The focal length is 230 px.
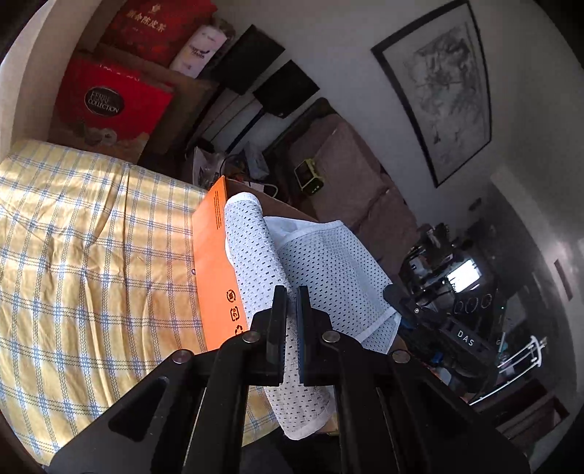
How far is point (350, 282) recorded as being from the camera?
0.181m

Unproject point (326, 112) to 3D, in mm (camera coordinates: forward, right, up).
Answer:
(1015, 183, 622)

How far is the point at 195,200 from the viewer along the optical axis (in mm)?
361

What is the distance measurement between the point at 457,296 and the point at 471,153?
235.7cm

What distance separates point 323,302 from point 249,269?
6.7 centimetres

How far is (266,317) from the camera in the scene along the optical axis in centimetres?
9.2

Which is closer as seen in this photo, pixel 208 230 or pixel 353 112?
pixel 208 230

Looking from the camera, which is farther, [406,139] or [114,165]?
[406,139]

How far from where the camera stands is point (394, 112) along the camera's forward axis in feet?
3.777

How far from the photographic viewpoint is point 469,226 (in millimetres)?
3315

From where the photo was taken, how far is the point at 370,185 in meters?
1.235

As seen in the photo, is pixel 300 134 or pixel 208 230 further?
pixel 300 134

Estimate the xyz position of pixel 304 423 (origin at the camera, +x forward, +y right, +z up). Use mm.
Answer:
(89, 8, -100)

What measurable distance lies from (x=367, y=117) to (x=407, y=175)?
30.67 inches

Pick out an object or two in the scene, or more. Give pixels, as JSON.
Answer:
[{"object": "mesh cloth", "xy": [321, 266]}]

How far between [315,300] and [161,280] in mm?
191

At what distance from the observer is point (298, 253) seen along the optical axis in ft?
0.613

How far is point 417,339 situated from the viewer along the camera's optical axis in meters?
0.213
